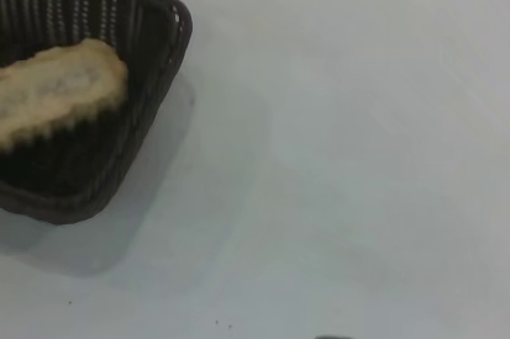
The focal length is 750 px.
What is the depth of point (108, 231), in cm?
56.0
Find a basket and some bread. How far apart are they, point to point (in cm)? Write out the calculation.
Basket: at (168, 25), depth ≈ 52.8 cm
Bread: at (32, 94), depth ≈ 53.6 cm
Offset across the image ≈ 10.8 cm
Depth offset = 53.6 − 52.8 = 0.8 cm
Distance = √(offset across the image² + depth offset²) = √(10.8² + 0.8²) = 10.8 cm
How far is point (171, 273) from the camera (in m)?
0.546
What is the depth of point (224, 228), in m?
0.563
